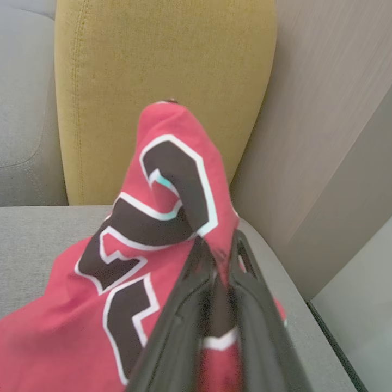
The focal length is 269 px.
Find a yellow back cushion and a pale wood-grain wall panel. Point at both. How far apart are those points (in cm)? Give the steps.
Yellow back cushion: pixel (162, 55), depth ≈ 33.2 cm
Pale wood-grain wall panel: pixel (331, 108), depth ≈ 35.7 cm
Gap across the image ≈ 22.9 cm
Depth gap = 35.7 − 33.2 = 2.5 cm
Distance = √(gap across the image² + depth gap²) = √(22.9² + 2.5²) = 23.0 cm
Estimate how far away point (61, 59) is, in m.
0.332
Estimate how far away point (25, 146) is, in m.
0.457
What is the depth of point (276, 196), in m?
0.466
